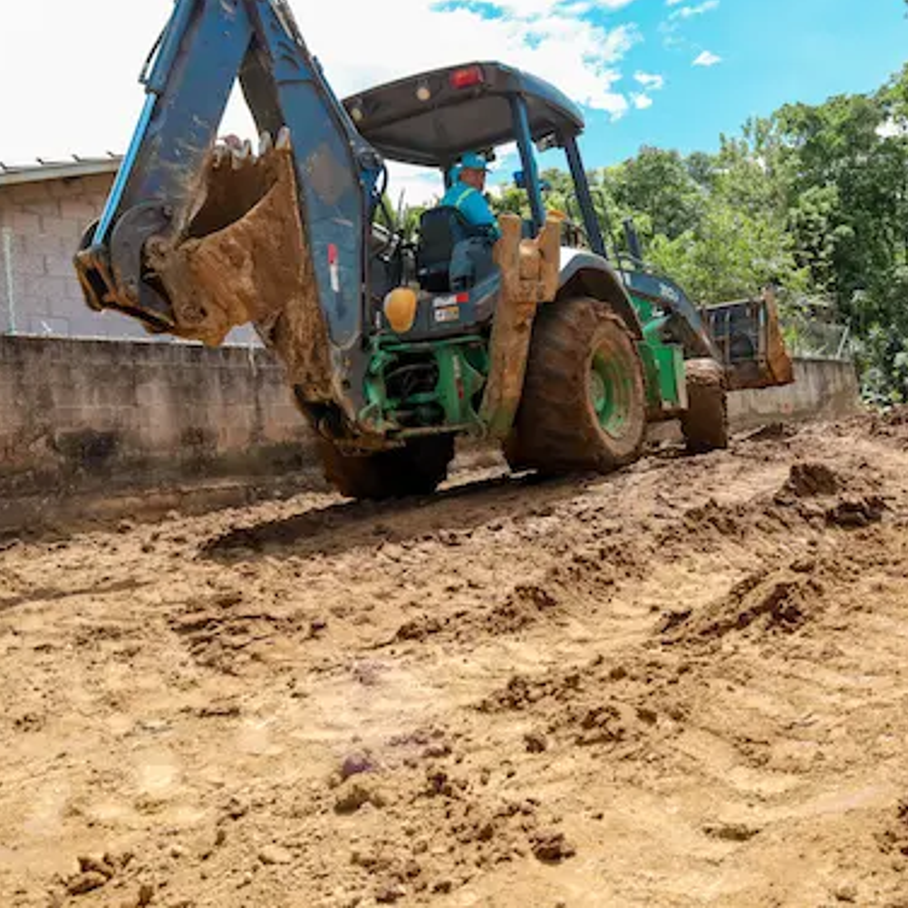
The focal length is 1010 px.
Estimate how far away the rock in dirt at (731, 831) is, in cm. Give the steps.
Edge pixels: (702, 829), (759, 832)
Actual span ~ 11.9 cm
Span in pixels = sqrt((759 - 702)**2 + (832 - 829)**2) = 57 px
Distance = focal length * actual span / span in pixels = 1010 * 11.9 / 57 = 210.9 cm
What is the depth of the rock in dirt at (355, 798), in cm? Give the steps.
Edge pixels: (333, 809), (384, 796)
Actual span ~ 12.3 cm
Span in pixels = sqrt((384 - 333)**2 + (809 - 796)**2) = 53 px
Distance = focal length * actual span / span in pixels = 1010 * 12.3 / 53 = 234.4 cm
